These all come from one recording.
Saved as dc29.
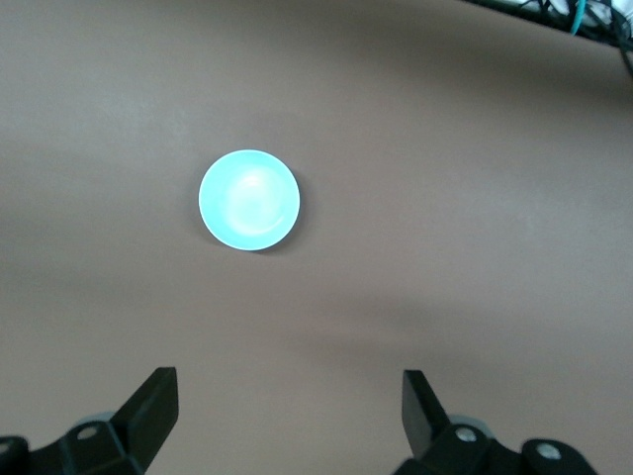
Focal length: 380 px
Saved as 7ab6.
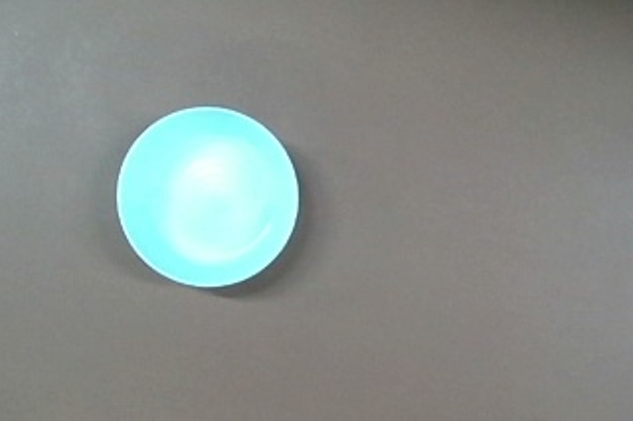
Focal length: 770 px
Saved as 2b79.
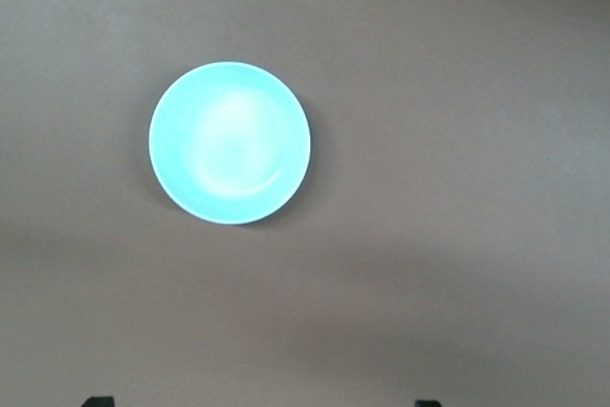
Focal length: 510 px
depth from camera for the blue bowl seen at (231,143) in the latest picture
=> 40.9 cm from the camera.
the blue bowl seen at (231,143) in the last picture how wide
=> About 12.2 cm.
